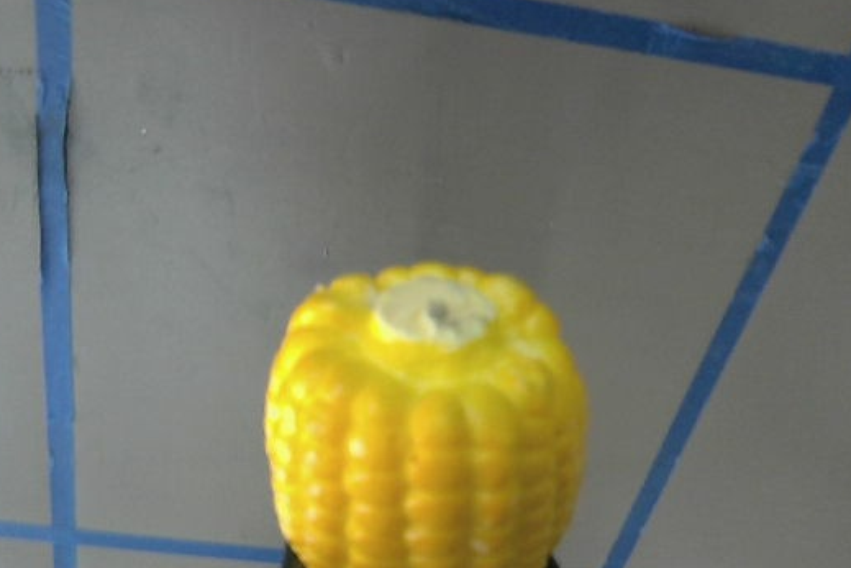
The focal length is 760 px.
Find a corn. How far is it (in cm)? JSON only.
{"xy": [428, 407], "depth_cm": 9.5}
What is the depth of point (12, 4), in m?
0.215
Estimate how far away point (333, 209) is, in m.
0.249
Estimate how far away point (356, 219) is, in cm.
25.0
